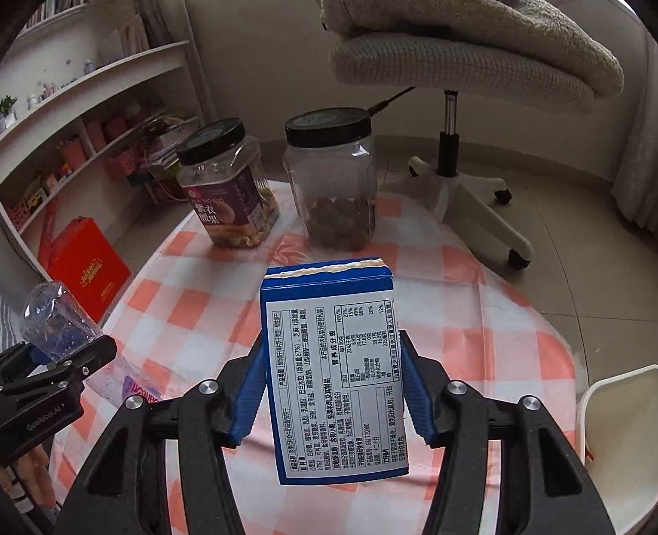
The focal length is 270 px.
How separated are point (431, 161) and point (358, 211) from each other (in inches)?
37.02

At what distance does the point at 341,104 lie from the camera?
0.970 metres

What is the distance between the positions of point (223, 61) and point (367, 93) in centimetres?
68.2

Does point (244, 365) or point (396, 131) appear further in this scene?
point (396, 131)

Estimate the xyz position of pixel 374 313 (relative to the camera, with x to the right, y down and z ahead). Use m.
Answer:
(0.018, 0.019, 0.106)

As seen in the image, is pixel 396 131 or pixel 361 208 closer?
pixel 361 208

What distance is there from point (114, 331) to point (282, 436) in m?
0.378

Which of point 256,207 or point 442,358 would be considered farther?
point 256,207

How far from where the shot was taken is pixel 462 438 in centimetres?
5.3

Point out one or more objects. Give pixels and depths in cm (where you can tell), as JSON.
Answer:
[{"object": "table", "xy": [485, 300], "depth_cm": 24.7}, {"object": "bottle", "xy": [60, 326]}, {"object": "box", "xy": [331, 378], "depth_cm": 9.8}]

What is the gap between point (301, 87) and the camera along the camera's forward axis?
3.086 ft

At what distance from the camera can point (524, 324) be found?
0.223 metres

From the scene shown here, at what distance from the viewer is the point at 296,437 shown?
3.53 inches

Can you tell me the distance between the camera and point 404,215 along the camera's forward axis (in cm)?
37.1

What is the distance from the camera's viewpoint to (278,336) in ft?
0.340

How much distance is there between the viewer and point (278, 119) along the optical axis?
3.532ft

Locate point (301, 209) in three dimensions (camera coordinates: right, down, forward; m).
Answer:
(-0.033, -0.070, 0.312)

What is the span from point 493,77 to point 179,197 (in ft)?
4.241
